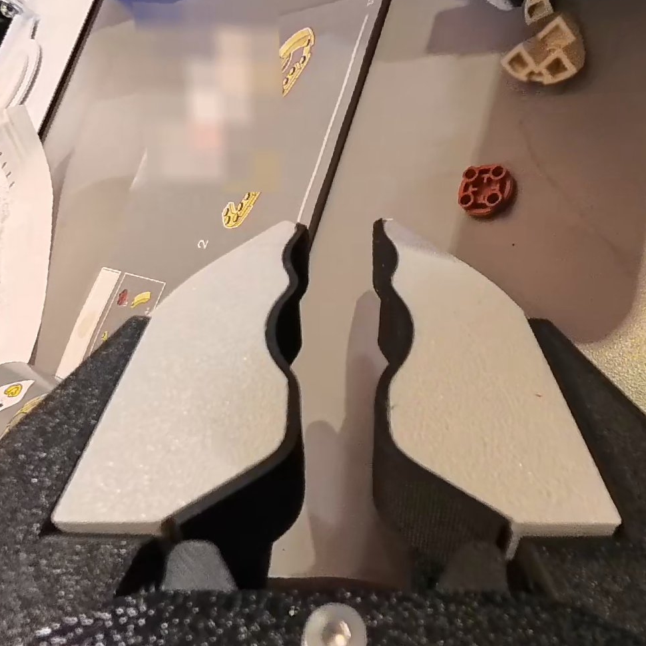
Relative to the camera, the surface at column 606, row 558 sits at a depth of 6.1 centimetres.
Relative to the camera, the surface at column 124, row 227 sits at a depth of 25.9 centimetres.
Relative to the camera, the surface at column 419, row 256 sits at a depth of 11.0 centimetres.
